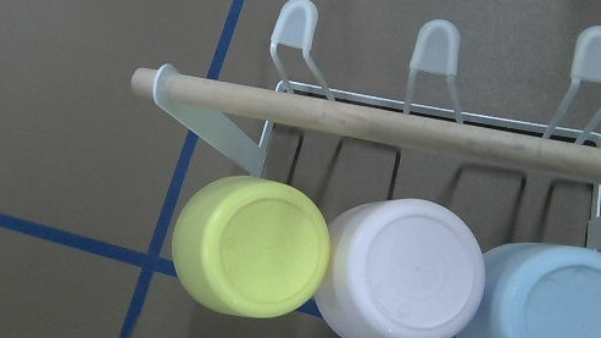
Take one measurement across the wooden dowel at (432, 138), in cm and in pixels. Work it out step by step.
True size ~ 1.2 cm
Opposite edges: (431, 149), (436, 120)
Size in pixels = sqrt((436 - 431)**2 + (149 - 120)**2) = 29 px
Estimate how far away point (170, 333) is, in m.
0.390
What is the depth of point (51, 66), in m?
0.483
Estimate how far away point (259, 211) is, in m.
0.241
